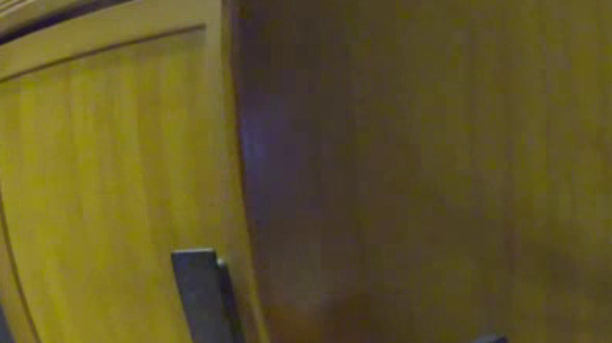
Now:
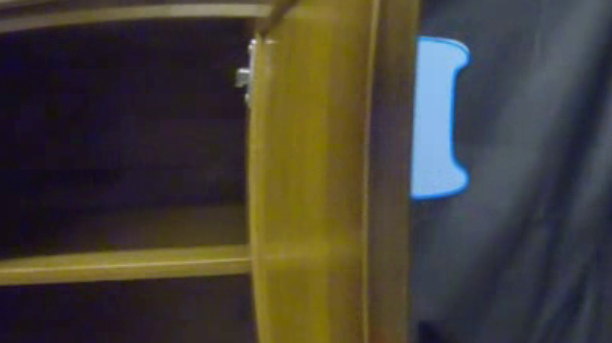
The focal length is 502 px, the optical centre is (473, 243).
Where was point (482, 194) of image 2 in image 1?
out of view
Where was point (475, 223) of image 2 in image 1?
out of view
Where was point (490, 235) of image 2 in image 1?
out of view
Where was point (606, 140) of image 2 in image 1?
out of view
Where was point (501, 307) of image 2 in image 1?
out of view
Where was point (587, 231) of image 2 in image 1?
out of view
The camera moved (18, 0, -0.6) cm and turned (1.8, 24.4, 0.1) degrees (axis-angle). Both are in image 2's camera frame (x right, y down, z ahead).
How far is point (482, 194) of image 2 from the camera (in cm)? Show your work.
In image 1: out of view, so can't triangulate
Estimated depth ≈ 92.9 cm
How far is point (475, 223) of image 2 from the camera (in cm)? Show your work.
In image 1: out of view, so can't triangulate
Estimated depth ≈ 93.1 cm
